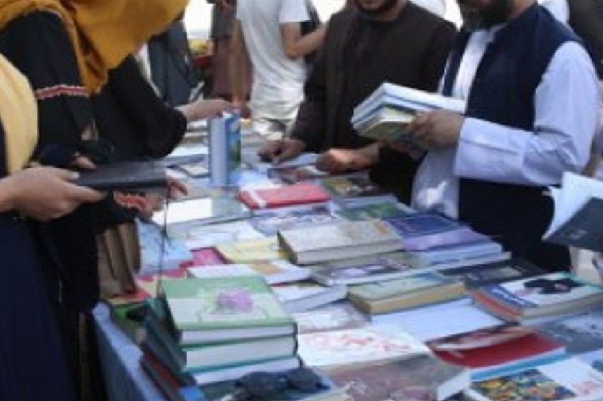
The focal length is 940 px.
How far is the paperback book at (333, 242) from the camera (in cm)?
247.3
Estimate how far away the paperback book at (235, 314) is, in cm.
172.3
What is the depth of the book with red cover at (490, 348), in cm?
188.5
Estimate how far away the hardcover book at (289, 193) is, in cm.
303.1
